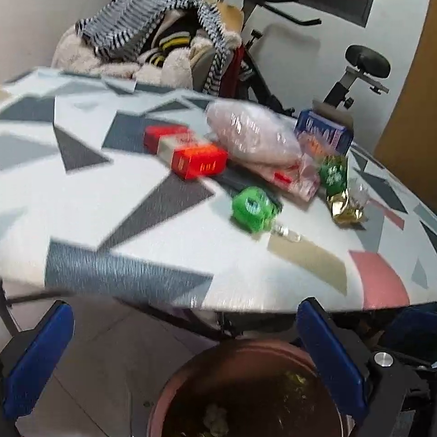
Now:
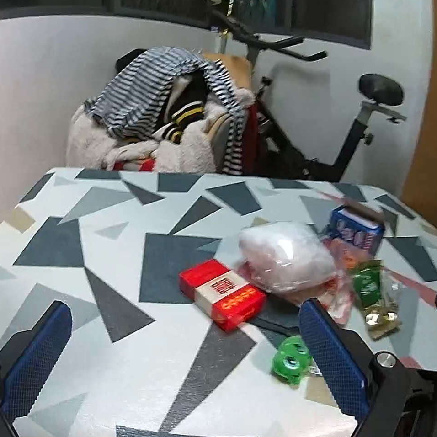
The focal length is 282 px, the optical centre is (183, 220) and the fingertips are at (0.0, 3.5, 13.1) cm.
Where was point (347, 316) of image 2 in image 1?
[311, 197]
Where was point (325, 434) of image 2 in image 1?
[289, 291]
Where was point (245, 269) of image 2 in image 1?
[210, 141]
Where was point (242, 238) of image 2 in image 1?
[211, 106]
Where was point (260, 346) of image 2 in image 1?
[219, 197]
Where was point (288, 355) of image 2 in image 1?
[249, 197]
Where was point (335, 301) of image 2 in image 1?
[299, 181]
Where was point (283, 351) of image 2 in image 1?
[243, 194]
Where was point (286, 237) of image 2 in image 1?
[253, 107]
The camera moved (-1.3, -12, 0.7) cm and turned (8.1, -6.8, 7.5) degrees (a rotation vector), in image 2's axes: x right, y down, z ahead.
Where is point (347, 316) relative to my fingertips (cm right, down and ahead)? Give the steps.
Match in image 1: (311, 197)
Lens distortion: too large to triangulate
Depth by eye ≈ 28.6 cm
Right of the camera ≈ 19.9 cm
Down from the camera ≈ 11.6 cm
Offset = (right, down, depth) - fingertips = (19.9, 11.6, 28.6) - (0.0, 3.5, 13.1) = (19.9, 8.1, 15.5) cm
Is that point where the fingertips would close? no
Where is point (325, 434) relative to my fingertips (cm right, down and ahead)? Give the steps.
Match in image 1: (289, 291)
Lens distortion: too large to triangulate
Depth by eye ≈ 17.4 cm
Right of the camera ≈ 12.8 cm
Down from the camera ≈ 19.3 cm
Offset = (right, down, depth) - fingertips = (12.8, 19.3, 17.4) - (0.0, 3.5, 13.1) = (12.8, 15.8, 4.3) cm
Is that point where the fingertips would close? no
